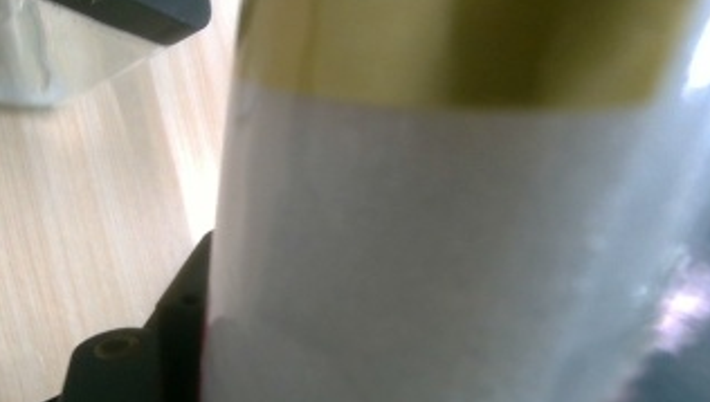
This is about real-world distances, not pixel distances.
Pixel x=86, y=84 to pixel x=88, y=178, how far? Use a full sentence.
Pixel x=88, y=178 lies at a distance from pixel x=86, y=84 of about 0.047 m.
Let me know the depth of pixel x=59, y=39. Use a full sentence.
The distance between the lens and pixel x=59, y=39 is 0.215 m.
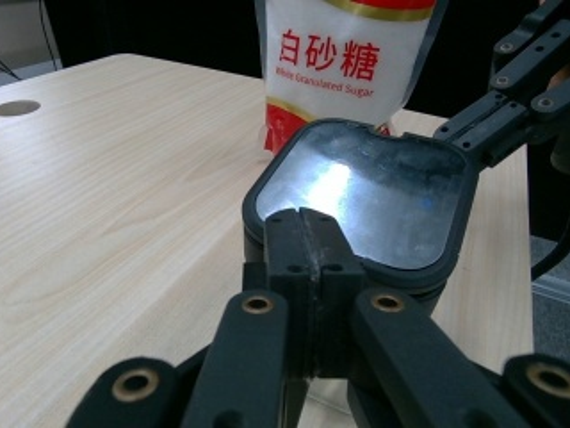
Pixel x=415, y=52 to pixel x=216, y=277, how far? Use a full sentence.
Pixel x=216, y=277 lies at a distance from pixel x=415, y=52 of about 0.189 m.
Let me know the depth of pixel x=521, y=90. Use a full sentence.
The distance between the lens and pixel x=521, y=90 is 0.217 m.
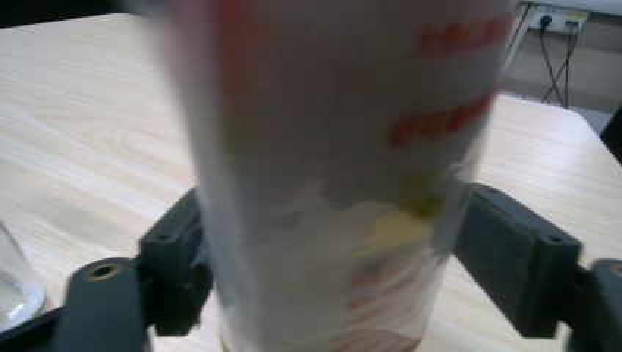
Pixel x=21, y=53 to pixel x=33, y=33, how far? Use a full sentence.
Pixel x=33, y=33 lies at a distance from pixel x=21, y=53 of about 0.093 m.
Let me know the depth of pixel x=21, y=53. Use a full sentence.
The distance between the lens and pixel x=21, y=53 is 0.402 m.
